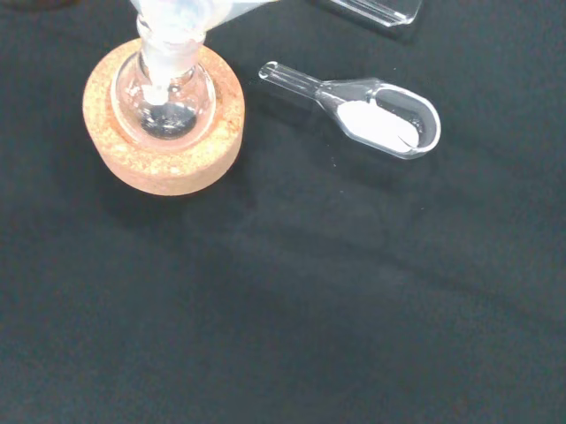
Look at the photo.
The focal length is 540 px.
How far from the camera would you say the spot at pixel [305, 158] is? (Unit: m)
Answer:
0.304 m
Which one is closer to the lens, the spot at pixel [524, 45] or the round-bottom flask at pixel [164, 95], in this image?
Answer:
the round-bottom flask at pixel [164, 95]
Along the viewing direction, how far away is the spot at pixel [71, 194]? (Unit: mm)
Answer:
279 mm
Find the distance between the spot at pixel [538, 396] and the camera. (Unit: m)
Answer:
0.281 m
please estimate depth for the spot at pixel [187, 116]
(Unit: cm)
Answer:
26.6 cm
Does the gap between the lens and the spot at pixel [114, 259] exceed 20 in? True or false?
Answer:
false
